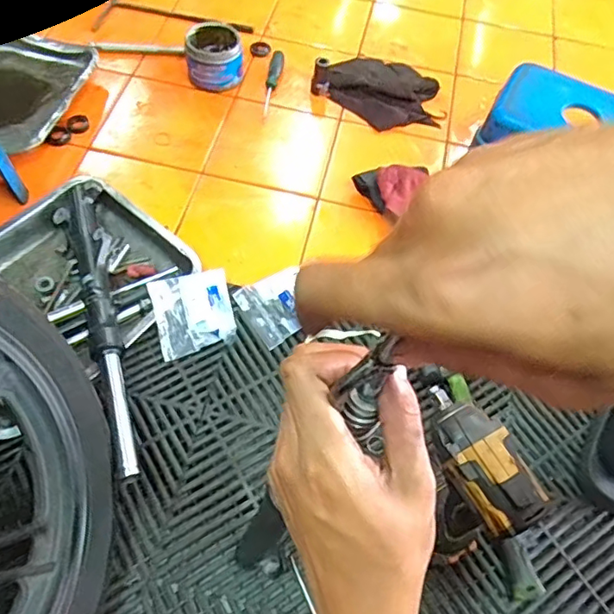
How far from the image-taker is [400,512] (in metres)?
0.252

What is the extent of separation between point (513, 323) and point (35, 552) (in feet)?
1.900

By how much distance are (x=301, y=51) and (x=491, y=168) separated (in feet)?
3.471

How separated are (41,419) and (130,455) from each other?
0.329 ft

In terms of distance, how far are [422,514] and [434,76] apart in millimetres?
1004

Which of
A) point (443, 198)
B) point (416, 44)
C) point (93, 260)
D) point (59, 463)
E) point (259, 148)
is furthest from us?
point (416, 44)

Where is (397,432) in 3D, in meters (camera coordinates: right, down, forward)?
(0.042, 0.058, 0.259)

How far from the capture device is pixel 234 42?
100.0 centimetres

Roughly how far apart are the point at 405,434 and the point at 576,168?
0.507 ft

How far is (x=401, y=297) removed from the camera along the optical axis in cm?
15.1

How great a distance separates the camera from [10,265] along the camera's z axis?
790mm

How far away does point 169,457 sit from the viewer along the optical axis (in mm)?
691

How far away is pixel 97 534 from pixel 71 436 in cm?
10.3

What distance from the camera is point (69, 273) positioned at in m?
0.799

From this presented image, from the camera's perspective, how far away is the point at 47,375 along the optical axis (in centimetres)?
56.9

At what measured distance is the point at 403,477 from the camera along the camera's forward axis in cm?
25.8

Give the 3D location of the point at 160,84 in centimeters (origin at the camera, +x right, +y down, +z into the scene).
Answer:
(-26.6, -40.4, 101.6)

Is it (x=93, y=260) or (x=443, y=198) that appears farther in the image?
(x=93, y=260)

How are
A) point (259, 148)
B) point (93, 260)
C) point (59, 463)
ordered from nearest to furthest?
point (59, 463)
point (93, 260)
point (259, 148)

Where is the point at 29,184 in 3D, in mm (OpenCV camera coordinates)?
(-436, -192, 880)

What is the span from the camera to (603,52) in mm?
1144

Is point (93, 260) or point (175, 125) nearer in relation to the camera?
point (93, 260)

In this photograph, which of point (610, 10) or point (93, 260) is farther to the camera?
point (610, 10)
